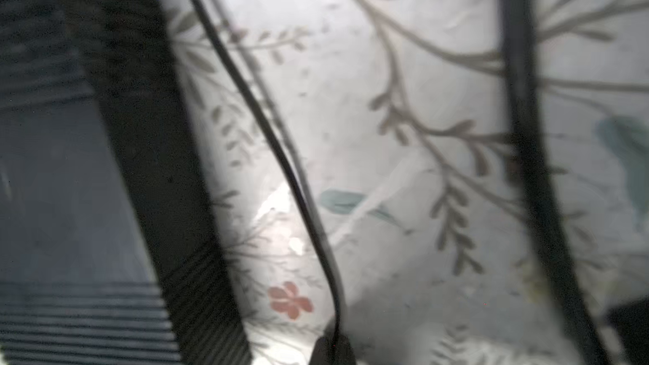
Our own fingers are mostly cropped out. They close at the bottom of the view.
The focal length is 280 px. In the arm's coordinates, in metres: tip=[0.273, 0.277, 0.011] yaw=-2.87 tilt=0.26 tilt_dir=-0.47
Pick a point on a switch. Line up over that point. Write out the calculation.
Switch: at (75, 206)
Spot straight below the gripper: (332, 347)
Gap right in the picture: about -0.053 m
Gap up in the picture: about 0.054 m
Picture right, in the arm's axes = (cos(yaw), sin(yaw)) = (cos(-2.87), sin(-2.87)) = (-0.963, -0.268)
Picture up, in the arm's axes = (-sin(yaw), cos(yaw)) = (0.268, -0.963)
Move = gap right * picture right + gap up * picture up = -0.053 * (-0.963, -0.268) + 0.054 * (0.268, -0.963) = (0.066, -0.038) m
Goal = tip + move = (0.273, 0.277) + (0.066, -0.038) = (0.339, 0.239) m
Distance to move = sqrt(0.066^2 + (-0.038)^2) = 0.076 m
Lined up to begin with (within 0.02 m)? 0.076 >= 0.02, so no
